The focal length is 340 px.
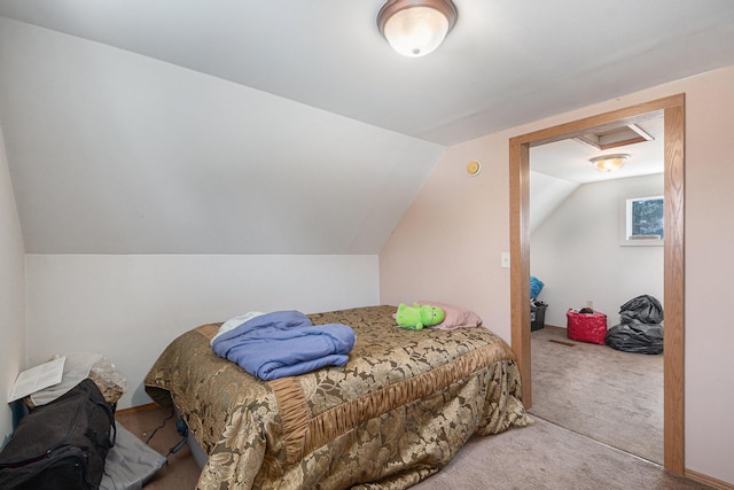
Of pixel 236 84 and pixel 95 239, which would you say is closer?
pixel 236 84

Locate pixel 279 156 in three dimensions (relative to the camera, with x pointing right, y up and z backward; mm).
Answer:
(-640, 644, -2469)

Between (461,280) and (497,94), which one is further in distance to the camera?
(461,280)

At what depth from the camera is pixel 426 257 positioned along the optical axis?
329 cm

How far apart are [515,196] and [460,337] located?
44.0 inches

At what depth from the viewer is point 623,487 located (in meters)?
1.75

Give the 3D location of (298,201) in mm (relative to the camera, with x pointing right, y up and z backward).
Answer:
(-584, 373, -2898)

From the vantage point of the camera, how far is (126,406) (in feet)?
8.39

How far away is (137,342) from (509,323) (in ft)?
9.33

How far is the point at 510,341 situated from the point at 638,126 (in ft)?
6.50

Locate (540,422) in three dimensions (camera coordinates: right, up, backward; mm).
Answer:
(1234, -1262, -2404)

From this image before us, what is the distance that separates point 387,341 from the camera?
2172 millimetres

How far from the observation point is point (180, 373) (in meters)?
2.05

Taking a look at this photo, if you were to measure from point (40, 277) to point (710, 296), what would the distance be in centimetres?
404

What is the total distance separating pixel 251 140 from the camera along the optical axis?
227cm

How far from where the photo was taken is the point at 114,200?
2236 mm

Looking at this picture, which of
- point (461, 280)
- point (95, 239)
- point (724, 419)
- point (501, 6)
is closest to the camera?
point (501, 6)

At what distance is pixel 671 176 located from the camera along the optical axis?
6.17 feet

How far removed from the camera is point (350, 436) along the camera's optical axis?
5.22 feet

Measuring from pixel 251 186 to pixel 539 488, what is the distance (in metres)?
2.58

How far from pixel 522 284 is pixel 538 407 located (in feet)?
3.28

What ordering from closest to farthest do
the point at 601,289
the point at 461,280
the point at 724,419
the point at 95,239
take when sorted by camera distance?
1. the point at 724,419
2. the point at 95,239
3. the point at 461,280
4. the point at 601,289
